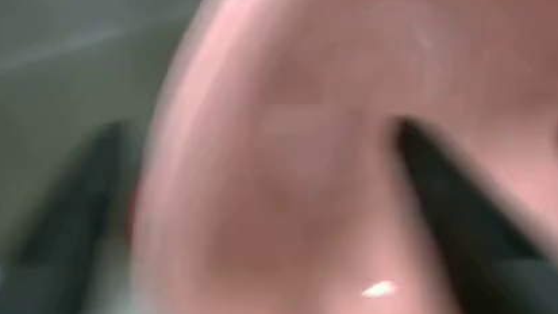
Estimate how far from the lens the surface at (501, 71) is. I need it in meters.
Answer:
0.175 m
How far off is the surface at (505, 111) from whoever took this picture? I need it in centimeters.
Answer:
18.6 cm
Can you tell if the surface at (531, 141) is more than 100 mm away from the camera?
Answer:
Yep
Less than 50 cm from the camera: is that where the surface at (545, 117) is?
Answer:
Yep
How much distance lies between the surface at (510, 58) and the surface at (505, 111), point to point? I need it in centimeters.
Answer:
2.4 cm
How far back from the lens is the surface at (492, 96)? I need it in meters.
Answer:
0.182 m
